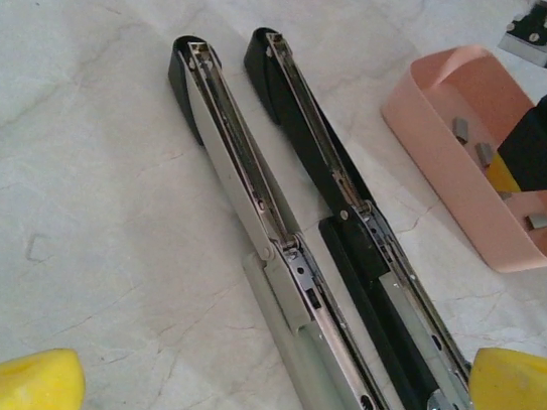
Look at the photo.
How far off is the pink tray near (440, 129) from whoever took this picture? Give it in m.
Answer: ~0.283 metres
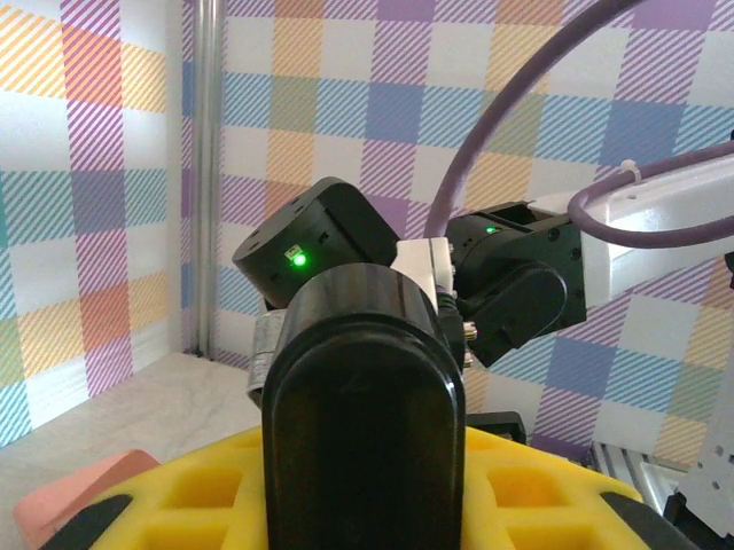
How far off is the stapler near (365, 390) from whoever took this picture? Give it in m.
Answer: ~0.055 metres
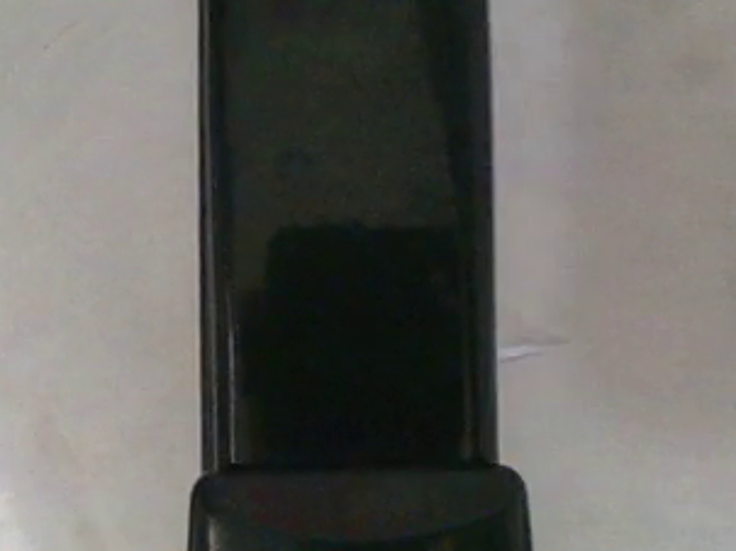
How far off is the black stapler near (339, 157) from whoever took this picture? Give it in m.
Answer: ~0.073 metres
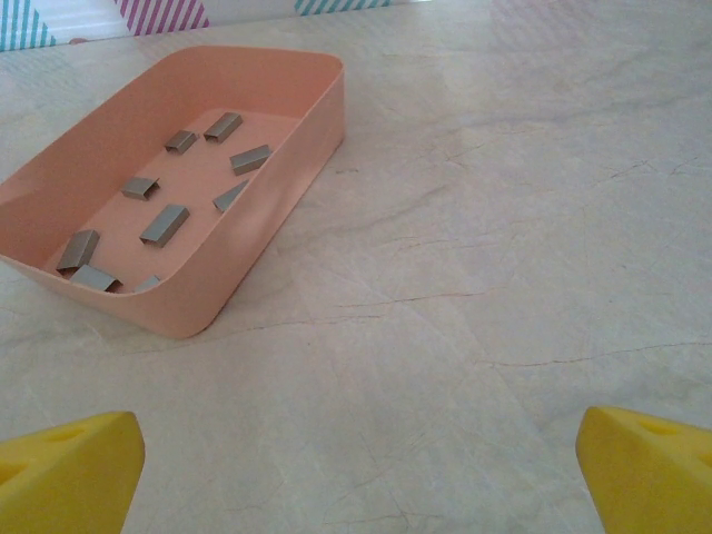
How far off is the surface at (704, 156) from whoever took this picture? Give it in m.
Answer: ~0.218 metres
